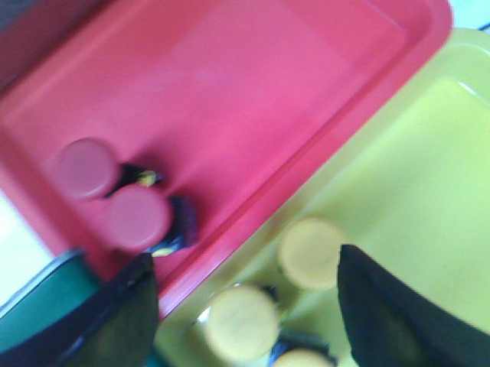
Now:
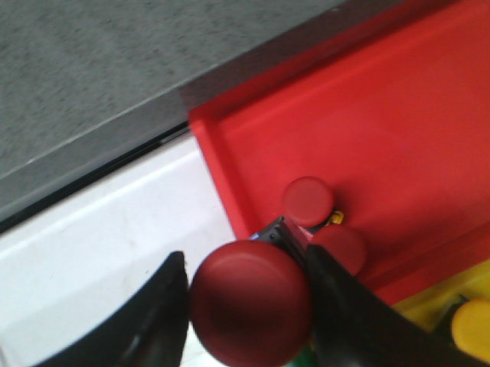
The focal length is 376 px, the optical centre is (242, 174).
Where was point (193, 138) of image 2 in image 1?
out of view
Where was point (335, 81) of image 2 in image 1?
[121, 25]
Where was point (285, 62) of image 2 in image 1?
[42, 10]
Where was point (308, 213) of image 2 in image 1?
[91, 184]
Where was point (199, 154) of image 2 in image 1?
out of view
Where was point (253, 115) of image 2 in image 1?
[32, 88]
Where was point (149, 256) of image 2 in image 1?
out of view
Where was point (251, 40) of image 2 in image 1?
out of view
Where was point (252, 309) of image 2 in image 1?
moved
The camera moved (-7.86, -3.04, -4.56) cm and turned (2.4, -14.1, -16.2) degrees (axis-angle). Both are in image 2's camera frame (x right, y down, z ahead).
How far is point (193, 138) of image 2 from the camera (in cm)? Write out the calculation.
Same point in image 1: out of view, so can't triangulate
Depth ≈ 40.8 cm
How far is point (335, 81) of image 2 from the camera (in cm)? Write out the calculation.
Same point in image 1: (121, 25)
Lens distortion: small
With the camera's turn undone = (121, 25) rotated by (-2.4, 14.1, 16.2) degrees = (259, 34)
Shift in x = 259 − 335 = -76 px
Pixels from centre = 259 − 242 = 17 px
Depth = (focal length × move right − pixels from centre × move ahead) / shift = (376 × (-7.86) − 17 × (-4.56)) / (-76) = (-2955.36 − (-77.52)) / (-76) = -2877.84 / (-76) = 37.9 cm
